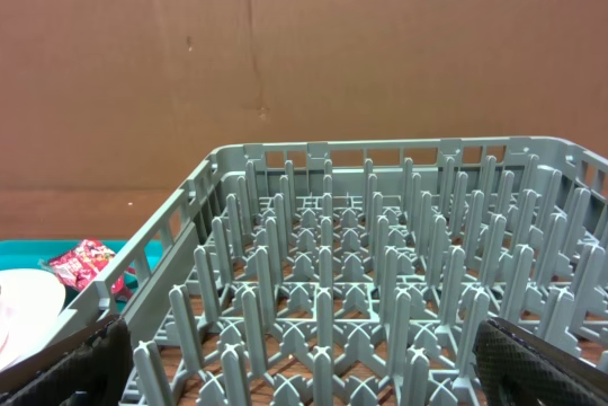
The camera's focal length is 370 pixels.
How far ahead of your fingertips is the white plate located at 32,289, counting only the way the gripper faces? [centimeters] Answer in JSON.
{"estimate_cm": 23.0}
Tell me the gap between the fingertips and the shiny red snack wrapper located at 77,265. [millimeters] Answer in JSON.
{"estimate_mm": 404}
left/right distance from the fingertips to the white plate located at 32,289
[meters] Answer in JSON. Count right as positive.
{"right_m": -0.283}
